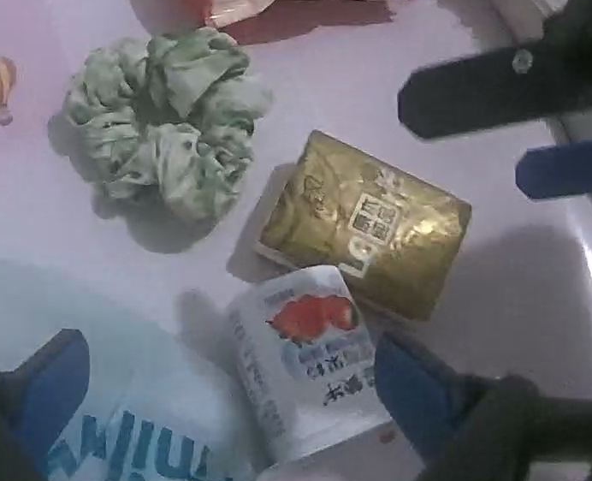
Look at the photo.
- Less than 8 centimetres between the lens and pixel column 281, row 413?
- no
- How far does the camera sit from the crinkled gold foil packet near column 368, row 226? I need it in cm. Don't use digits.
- twenty-four centimetres
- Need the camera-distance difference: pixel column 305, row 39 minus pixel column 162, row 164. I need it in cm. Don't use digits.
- six centimetres
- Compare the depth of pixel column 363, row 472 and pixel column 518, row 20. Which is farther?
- pixel column 518, row 20
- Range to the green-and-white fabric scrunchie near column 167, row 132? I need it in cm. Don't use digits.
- twenty-four centimetres
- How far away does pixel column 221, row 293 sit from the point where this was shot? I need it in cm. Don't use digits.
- twenty-five centimetres
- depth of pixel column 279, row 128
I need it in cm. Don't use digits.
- twenty-eight centimetres
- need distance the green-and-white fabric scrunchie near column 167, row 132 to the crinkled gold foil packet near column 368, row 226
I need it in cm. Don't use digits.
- nine centimetres
